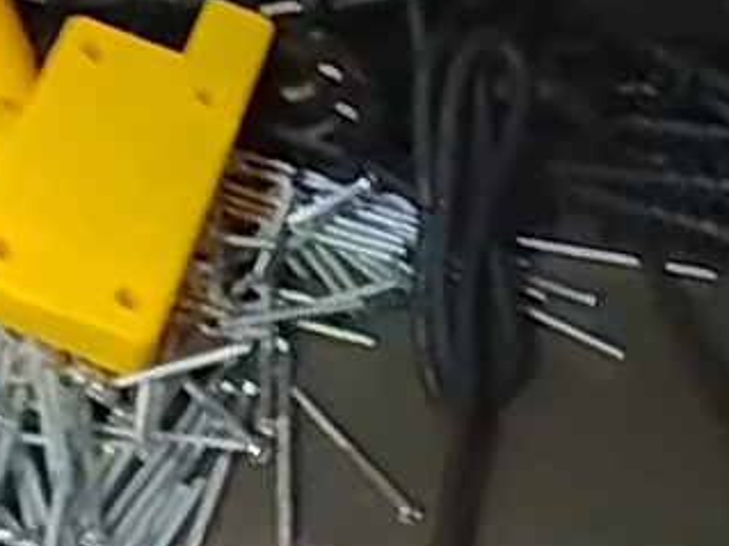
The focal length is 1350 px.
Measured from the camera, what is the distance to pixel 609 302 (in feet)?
1.343

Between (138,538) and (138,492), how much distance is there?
15 mm

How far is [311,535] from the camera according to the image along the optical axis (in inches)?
13.94

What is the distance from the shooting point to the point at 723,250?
1.314 feet

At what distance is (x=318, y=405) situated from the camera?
15.18 inches

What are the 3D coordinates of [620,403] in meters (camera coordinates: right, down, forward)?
(0.072, 0.037, 0.387)

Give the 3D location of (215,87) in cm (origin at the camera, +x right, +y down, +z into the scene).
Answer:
(-4.5, -5.7, 40.9)

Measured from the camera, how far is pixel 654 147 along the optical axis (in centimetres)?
42.3

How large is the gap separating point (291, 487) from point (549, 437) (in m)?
0.074

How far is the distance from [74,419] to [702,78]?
8.28 inches

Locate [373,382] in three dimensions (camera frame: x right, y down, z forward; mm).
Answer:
(3, 32, 391)

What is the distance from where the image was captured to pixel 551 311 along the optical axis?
0.408 metres

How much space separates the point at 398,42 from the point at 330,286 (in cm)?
7.8

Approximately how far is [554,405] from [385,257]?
7.3 centimetres

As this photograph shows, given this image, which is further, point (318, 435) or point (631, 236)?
point (631, 236)

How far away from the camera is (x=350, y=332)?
1.324 feet

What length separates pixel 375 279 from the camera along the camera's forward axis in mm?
418

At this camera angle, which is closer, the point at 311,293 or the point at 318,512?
the point at 318,512

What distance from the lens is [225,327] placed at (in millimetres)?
390

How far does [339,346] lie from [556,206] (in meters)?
0.083

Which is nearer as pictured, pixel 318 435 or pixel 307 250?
pixel 318 435
